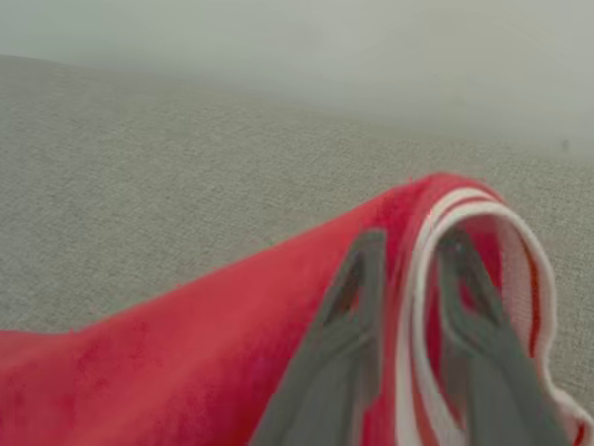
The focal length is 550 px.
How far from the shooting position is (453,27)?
0.363m

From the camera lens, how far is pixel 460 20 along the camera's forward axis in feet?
1.173

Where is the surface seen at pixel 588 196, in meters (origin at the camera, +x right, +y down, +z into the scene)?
(0.125, -0.012, 0.211)

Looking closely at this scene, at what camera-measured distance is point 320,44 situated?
436 mm

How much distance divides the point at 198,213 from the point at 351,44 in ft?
0.734

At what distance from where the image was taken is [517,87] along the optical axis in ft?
1.192

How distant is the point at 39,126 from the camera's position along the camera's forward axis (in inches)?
15.01

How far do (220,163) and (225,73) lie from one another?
0.244 meters

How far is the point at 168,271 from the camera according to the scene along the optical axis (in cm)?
23.5

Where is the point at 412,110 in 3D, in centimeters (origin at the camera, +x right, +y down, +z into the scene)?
(9.3, -9.2, 42.6)

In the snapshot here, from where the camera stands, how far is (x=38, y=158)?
0.341 metres

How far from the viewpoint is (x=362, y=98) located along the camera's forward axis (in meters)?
0.447

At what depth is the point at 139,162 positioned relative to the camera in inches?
12.38

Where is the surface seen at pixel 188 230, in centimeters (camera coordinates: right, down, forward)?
(-4.5, 0.3, 25.5)
